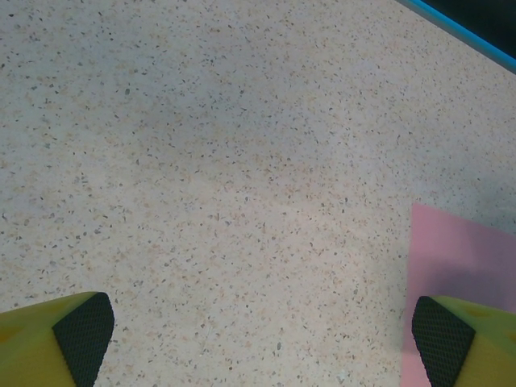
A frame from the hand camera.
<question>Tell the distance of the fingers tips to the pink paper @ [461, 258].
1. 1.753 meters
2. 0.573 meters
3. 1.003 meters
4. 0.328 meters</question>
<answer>4</answer>
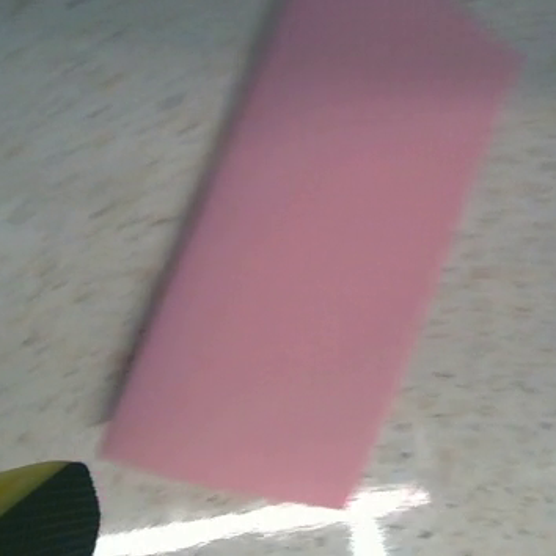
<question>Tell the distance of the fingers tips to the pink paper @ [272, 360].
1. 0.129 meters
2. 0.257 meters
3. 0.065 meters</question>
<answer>1</answer>
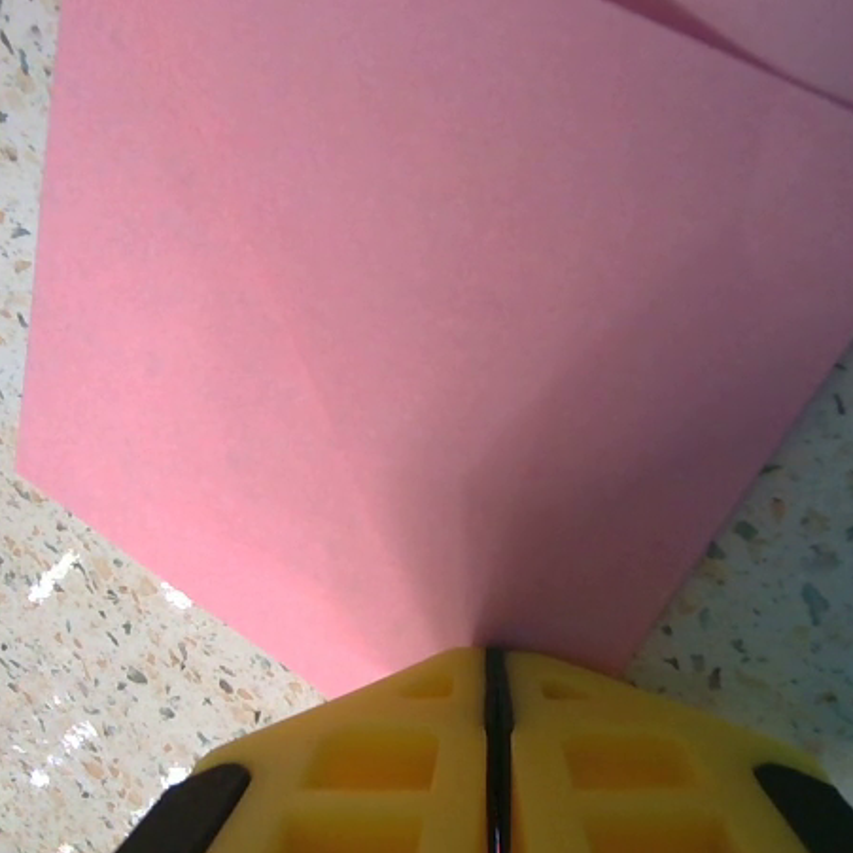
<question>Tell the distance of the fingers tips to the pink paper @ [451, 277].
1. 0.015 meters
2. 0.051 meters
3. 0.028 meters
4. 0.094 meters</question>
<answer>2</answer>
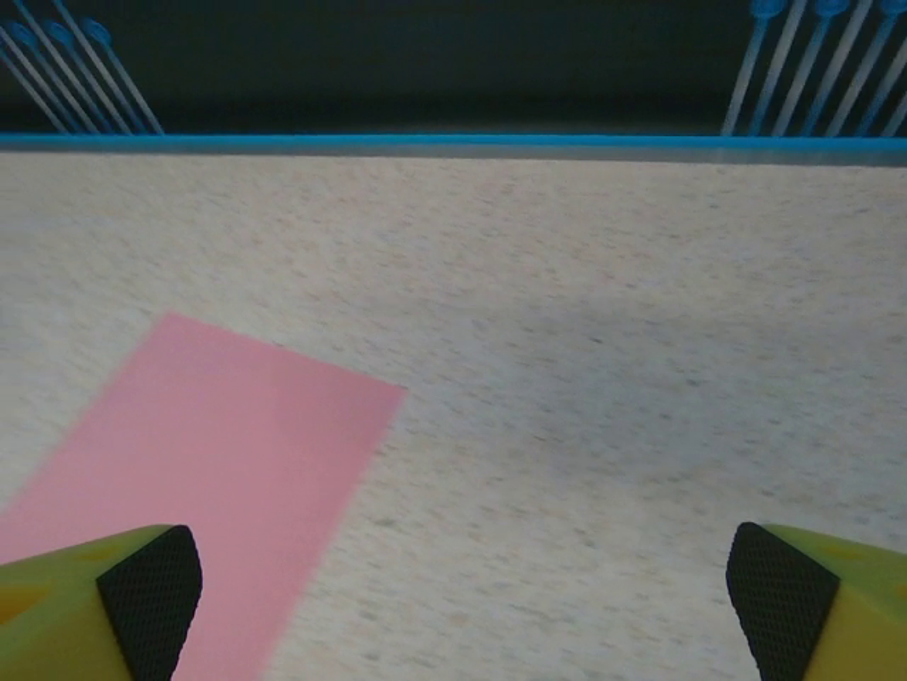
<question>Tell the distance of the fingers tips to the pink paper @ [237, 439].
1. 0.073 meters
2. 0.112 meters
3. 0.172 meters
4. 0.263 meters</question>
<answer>4</answer>
